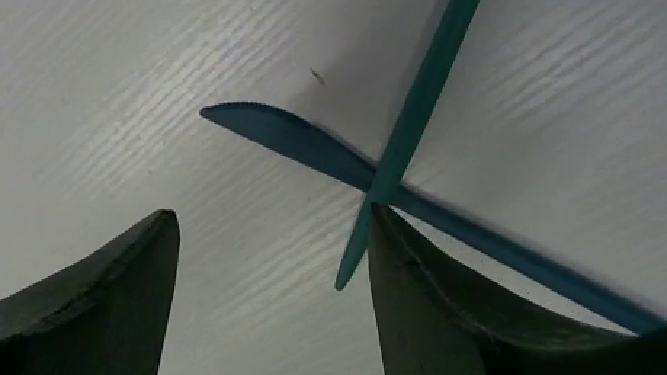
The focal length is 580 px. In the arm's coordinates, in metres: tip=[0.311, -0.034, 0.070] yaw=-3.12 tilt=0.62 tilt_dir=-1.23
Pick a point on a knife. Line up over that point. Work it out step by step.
Knife: pixel (268, 127)
Where the gripper would land: (308, 162)
Error right in the image ≈ -0.014 m
Error up in the image ≈ 0.012 m
Image right, in the arm's axes = (cos(yaw), sin(yaw)) = (cos(-3.12), sin(-3.12)) = (-1.000, -0.022)
Image up, in the arm's axes = (-sin(yaw), cos(yaw)) = (0.022, -1.000)
Move = error right × image right + error up × image up = -0.014 × (-1.000, -0.022) + 0.012 × (0.022, -1.000) = (0.014, -0.012) m
New position = tip + move = (0.311, -0.034) + (0.014, -0.012) = (0.325, -0.046) m
Distance to move = √(0.014² + (-0.012)²) = 0.018 m
Lined up before the move (within 0.02 m)? 0.018 < 0.02, so yes
